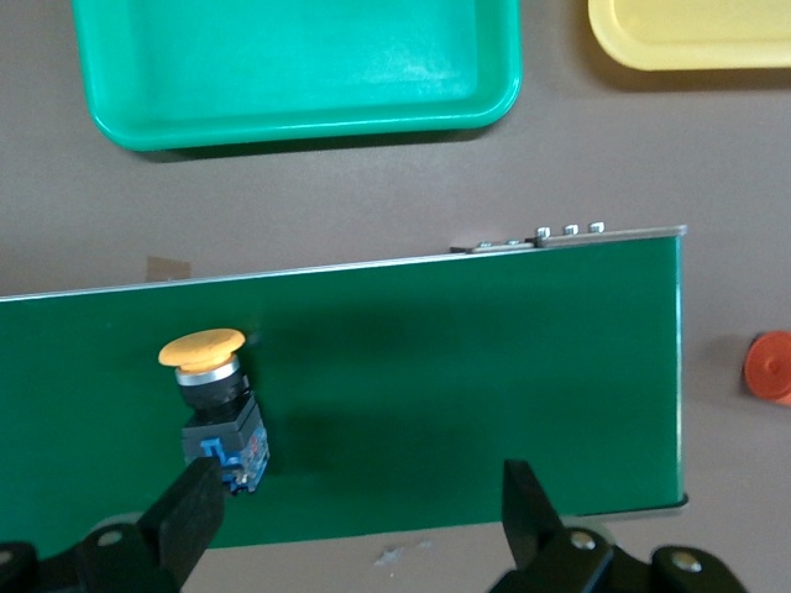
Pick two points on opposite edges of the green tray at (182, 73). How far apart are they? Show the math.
Actual span ≈ 25.3 cm
Opposite edges: (84, 75), (520, 75)
Span in pixels = 520 - 84 = 436 px
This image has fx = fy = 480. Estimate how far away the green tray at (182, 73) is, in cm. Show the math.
Distance from the camera = focal length * actual span / span in pixels = 480 * 25.3 / 436 = 27.9 cm
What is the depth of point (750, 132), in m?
0.304
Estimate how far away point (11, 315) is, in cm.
24.4
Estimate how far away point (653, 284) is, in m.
0.248
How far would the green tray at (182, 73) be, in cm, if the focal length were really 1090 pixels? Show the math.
Distance from the camera = focal length * actual span / span in pixels = 1090 * 25.3 / 436 = 63.2 cm
